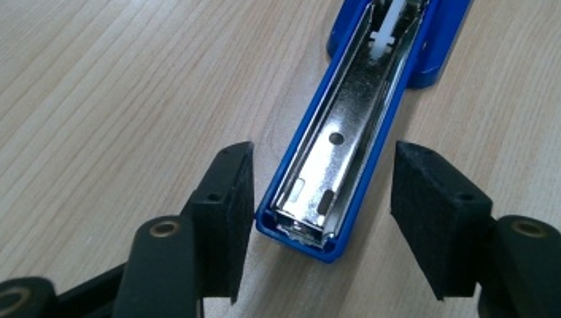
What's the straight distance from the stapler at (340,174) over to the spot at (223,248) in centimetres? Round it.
Roughly 4 cm
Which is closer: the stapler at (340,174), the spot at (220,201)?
The spot at (220,201)
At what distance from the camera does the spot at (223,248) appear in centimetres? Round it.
Roughly 7 cm
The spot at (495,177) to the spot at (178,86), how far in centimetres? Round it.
Roughly 14 cm
